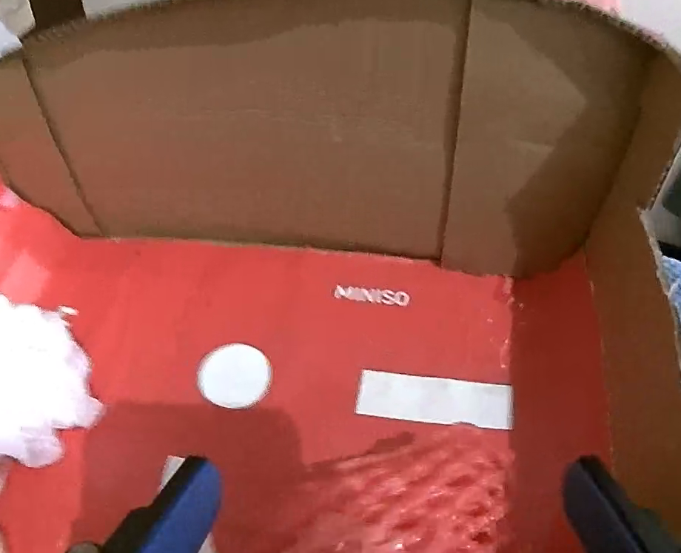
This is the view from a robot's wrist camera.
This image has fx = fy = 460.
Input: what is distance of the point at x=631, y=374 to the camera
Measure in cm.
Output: It's roughly 12.6 centimeters from the lens.
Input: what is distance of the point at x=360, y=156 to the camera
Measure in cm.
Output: It's roughly 18.8 centimeters from the lens.
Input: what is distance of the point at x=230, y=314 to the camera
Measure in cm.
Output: It's roughly 21.3 centimeters from the lens.
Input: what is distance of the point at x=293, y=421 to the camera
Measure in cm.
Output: It's roughly 17.7 centimeters from the lens.
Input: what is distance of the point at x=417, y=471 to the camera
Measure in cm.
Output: It's roughly 11.4 centimeters from the lens.
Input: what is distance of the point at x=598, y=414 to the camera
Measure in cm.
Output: It's roughly 14.2 centimeters from the lens.
